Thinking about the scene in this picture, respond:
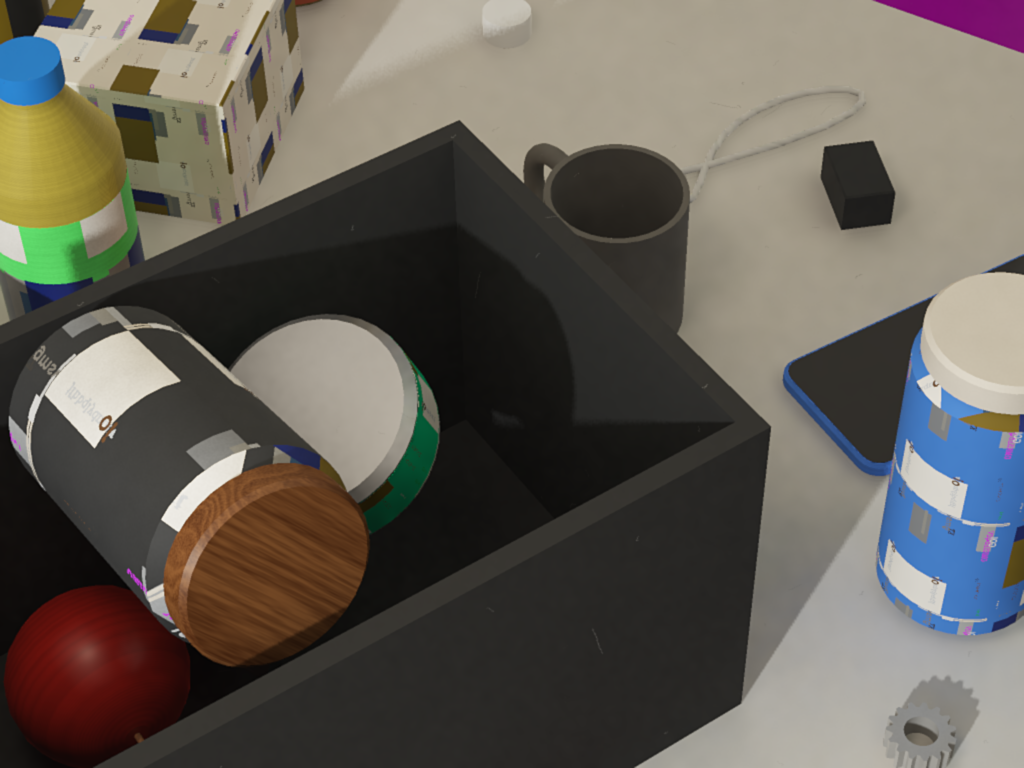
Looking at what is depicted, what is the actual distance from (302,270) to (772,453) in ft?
0.793

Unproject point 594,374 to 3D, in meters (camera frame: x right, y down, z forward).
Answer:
(0.032, -0.004, 0.851)

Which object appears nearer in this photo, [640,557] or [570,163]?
[640,557]

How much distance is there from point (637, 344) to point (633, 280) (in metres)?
0.177

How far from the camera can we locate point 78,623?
829 millimetres

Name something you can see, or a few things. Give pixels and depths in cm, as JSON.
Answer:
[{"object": "bottle", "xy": [57, 183], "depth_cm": 93.1}, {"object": "block", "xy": [857, 185], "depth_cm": 106.6}]

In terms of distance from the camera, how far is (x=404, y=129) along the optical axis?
113.3 centimetres

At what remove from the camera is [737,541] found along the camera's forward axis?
802 millimetres

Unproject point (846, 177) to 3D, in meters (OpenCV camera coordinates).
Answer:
(0.164, -0.101, 1.070)

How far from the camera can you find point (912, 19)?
118.8 cm

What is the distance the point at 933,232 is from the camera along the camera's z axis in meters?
1.075

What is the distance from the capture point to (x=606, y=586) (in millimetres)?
767

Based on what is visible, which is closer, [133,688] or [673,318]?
[133,688]

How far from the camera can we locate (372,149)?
1.123 metres

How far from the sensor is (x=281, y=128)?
112.6 centimetres

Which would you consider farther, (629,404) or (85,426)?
(629,404)

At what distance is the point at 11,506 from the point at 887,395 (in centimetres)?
39.3

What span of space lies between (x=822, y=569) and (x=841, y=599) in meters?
0.017
